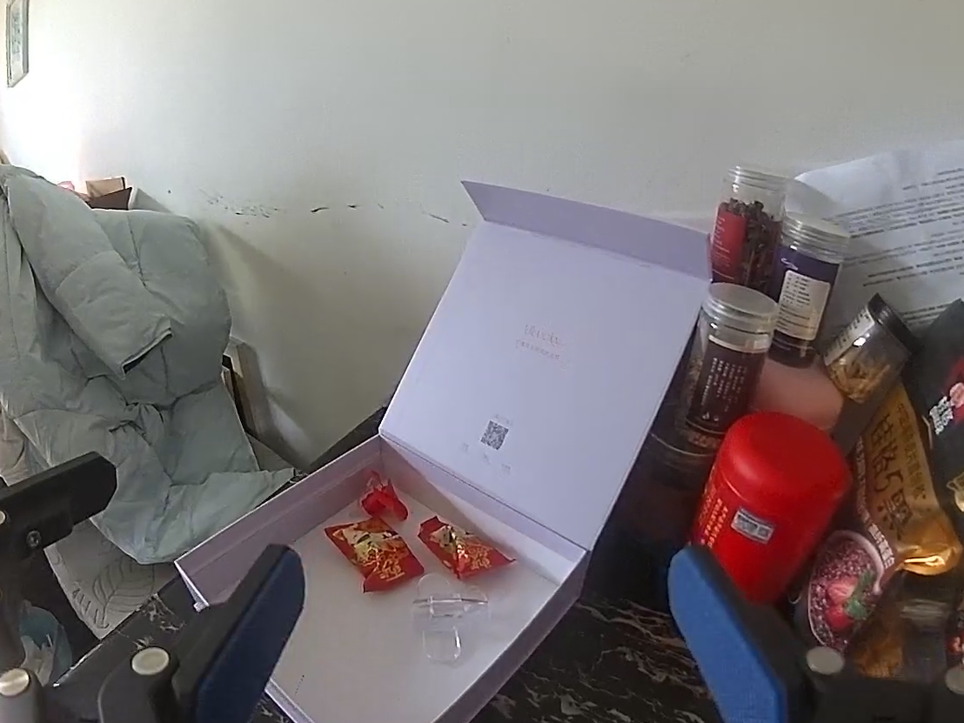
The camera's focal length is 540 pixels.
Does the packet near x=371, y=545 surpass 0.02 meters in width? yes
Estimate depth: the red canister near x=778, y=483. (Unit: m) Approximately 0.313 meters.
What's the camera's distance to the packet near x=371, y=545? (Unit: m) Roughly 0.411 meters.
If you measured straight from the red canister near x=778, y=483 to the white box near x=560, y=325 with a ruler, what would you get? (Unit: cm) I'd say 21.0 centimeters.
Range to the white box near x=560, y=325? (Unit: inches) About 16.9 inches.
